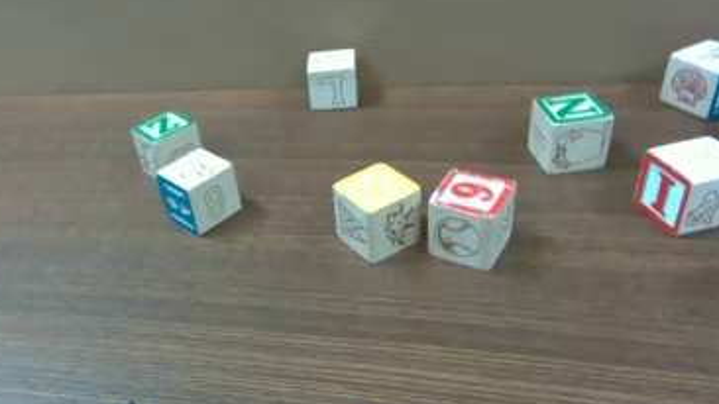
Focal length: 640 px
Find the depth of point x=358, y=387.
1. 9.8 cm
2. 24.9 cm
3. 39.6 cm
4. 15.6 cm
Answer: 2
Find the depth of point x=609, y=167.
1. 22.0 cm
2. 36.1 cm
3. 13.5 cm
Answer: 2
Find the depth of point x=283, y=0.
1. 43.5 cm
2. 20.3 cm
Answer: 1
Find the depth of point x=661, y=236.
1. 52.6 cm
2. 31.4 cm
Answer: 2
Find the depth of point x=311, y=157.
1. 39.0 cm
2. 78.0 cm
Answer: 1
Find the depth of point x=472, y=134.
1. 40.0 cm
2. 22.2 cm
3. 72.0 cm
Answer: 1
